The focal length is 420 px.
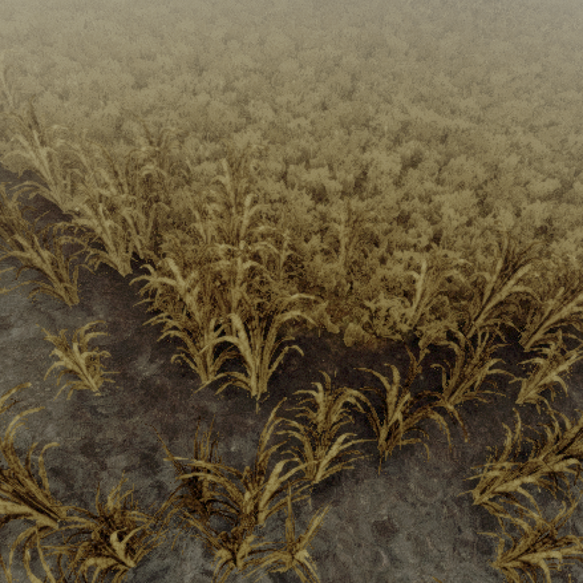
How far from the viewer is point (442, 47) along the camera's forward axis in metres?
13.1

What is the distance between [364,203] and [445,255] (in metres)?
1.67

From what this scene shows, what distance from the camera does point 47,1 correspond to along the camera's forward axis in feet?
44.2

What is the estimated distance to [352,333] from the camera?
19.1 feet

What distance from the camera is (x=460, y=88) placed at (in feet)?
35.6

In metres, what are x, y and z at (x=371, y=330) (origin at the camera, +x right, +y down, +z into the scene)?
(1.15, 0.52, 5.99)

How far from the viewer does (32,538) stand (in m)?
4.00

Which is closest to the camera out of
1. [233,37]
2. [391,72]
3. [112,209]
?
[112,209]

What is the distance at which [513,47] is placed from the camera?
13.5m

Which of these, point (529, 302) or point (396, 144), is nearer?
point (529, 302)

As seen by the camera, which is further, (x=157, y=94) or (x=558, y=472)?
(x=157, y=94)

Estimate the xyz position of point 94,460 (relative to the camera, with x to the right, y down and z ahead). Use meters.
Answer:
(-2.03, 1.75, 4.88)

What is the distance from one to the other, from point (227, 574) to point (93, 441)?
2056 millimetres

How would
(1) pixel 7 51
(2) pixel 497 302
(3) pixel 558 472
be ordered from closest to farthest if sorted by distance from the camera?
1. (3) pixel 558 472
2. (2) pixel 497 302
3. (1) pixel 7 51

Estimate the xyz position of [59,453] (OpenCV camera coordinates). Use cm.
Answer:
(-242, 168, 493)

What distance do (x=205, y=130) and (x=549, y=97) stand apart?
9797mm

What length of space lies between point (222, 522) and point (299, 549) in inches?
42.6

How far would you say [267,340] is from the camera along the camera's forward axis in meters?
4.50

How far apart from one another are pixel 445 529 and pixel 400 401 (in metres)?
1.61

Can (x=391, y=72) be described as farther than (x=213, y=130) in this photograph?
Yes

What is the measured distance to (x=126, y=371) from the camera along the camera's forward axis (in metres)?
5.53

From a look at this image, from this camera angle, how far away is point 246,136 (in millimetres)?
7996

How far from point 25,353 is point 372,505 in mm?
4495
